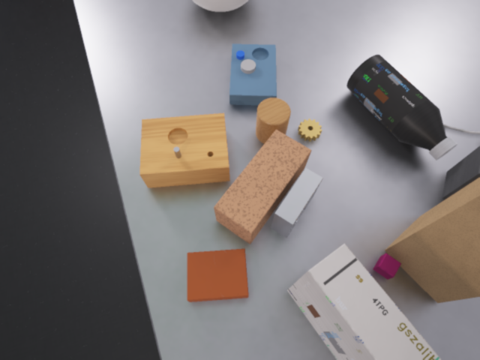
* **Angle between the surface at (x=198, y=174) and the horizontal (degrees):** 90°
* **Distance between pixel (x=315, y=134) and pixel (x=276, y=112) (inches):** 2.8 inches
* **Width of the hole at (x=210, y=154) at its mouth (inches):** 0.3 inches
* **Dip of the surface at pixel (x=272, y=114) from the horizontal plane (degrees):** 0°
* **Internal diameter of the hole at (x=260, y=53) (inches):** 1.0 inches
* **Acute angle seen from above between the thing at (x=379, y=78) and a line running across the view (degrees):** 58°
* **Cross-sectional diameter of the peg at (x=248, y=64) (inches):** 0.9 inches
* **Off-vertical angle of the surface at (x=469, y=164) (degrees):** 0°
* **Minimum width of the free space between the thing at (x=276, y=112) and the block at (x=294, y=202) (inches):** 2.7 inches
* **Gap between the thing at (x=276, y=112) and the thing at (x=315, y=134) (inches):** 0.7 inches
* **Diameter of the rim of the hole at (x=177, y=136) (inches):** 1.0 inches
